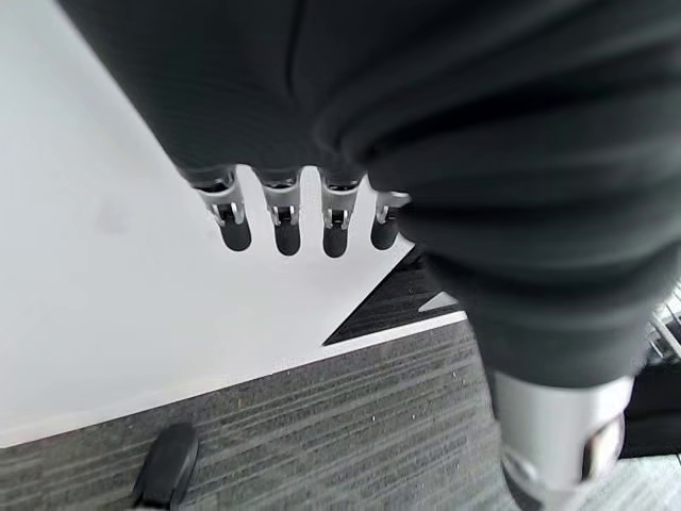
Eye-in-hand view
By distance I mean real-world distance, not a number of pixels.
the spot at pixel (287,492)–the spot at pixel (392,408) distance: 9.8 inches
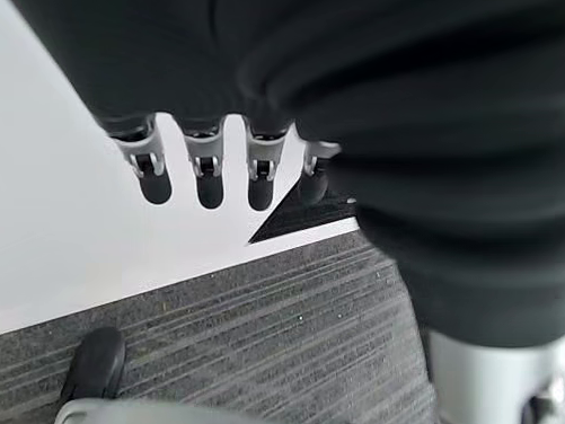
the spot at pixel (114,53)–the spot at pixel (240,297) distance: 23.8 inches
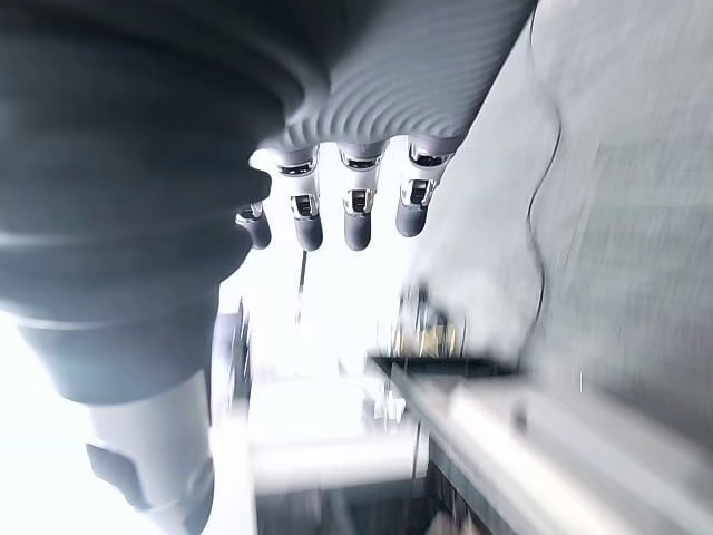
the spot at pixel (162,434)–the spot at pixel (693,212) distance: 33.8 inches
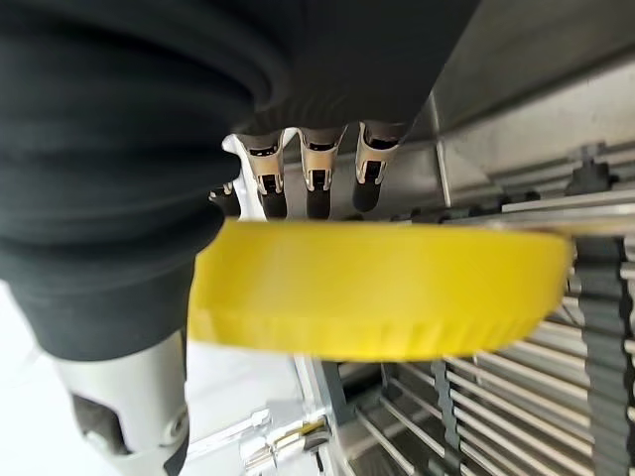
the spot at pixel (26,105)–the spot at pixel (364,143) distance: 4.7 inches
